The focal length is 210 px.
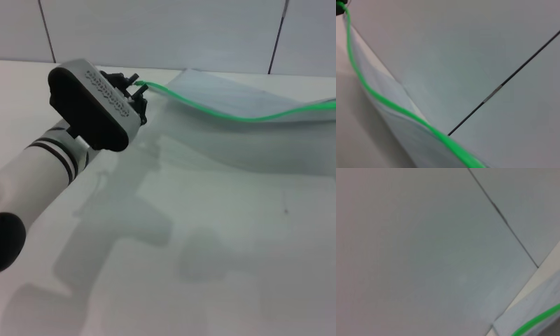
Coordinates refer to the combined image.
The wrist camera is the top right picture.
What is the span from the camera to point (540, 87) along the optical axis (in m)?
0.362

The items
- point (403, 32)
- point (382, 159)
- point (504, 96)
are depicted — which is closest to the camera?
point (382, 159)

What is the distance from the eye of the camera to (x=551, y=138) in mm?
360

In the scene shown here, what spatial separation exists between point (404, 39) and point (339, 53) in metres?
0.137

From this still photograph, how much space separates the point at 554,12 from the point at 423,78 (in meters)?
0.278

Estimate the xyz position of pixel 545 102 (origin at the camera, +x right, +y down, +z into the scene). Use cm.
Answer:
(16.0, 3.0, 36.0)

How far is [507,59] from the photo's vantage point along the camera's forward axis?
0.381 metres

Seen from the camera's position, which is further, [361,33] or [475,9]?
[361,33]

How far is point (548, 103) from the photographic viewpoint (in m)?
0.358

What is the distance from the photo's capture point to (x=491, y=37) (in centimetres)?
39.1

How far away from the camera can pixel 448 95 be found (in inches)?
17.45

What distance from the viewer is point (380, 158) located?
1.030ft

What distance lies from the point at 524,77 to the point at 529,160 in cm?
14.7

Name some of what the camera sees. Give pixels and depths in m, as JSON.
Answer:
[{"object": "green strip", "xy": [388, 102], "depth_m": 0.412}]

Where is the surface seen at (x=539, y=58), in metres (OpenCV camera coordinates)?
(0.149, -0.044, 0.359)

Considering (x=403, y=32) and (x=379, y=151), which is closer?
(x=379, y=151)

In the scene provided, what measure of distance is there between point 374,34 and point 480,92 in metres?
0.301

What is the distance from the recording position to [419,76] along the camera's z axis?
0.475 m
